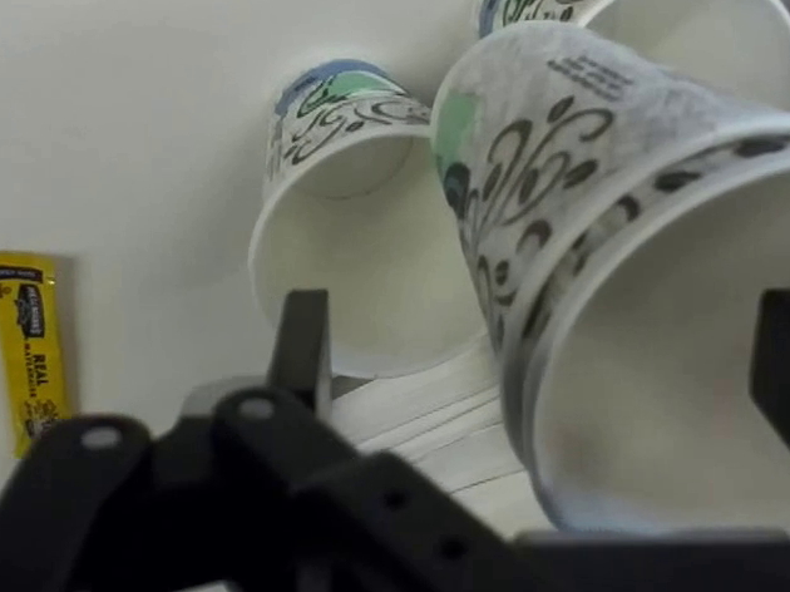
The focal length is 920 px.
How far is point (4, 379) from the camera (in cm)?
39.9
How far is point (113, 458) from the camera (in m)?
0.107
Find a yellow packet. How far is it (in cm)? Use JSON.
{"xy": [29, 346], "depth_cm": 38.8}
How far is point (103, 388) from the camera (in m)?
0.411
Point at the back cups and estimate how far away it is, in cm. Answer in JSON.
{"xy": [374, 246], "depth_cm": 37.1}
